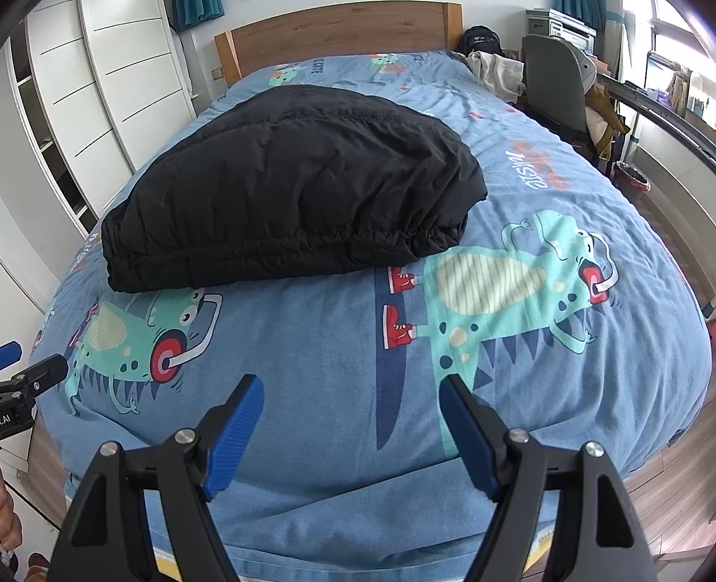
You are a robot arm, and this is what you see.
distance the spot at pixel 393,283 to the spot at pixel 373,298 (centimetres): 2.8
the spot at pixel 520,267 depth estimate (centimetres): 30.2
nearer the camera, the spot at pixel 393,63 or the spot at pixel 565,438: spot at pixel 565,438
the spot at pixel 373,298 vs the spot at pixel 132,154 nearer: spot at pixel 373,298
